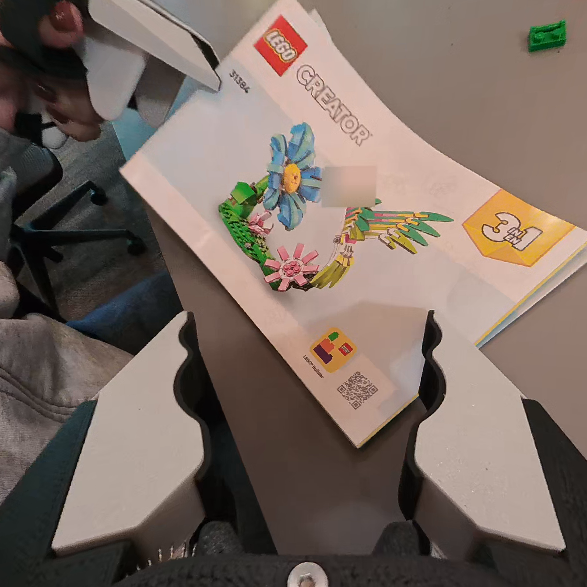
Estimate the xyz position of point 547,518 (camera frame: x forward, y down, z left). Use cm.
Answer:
(5.4, 4.0, -4.5)

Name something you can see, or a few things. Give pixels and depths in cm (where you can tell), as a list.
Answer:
- grey desk [573, 125]: 17.3 cm
- white illustrated paper booklet [346, 202]

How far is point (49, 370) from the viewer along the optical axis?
0.223 meters

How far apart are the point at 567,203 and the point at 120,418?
0.623 ft

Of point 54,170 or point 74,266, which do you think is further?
point 74,266

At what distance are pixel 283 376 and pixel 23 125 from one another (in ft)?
0.857

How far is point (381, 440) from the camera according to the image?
135mm

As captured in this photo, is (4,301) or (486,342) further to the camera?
(4,301)

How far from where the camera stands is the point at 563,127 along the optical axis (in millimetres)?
174

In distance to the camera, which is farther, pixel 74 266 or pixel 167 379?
pixel 74 266

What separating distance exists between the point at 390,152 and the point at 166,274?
289 millimetres

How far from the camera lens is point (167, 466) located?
0.225 ft

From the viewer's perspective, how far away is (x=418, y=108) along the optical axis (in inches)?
8.35

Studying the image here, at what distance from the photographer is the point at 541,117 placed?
0.594 ft

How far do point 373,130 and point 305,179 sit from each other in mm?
48

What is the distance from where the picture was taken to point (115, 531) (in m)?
0.057

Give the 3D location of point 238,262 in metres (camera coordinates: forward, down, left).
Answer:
(0.202, -0.014, 0.029)

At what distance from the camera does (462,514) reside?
5.6 cm
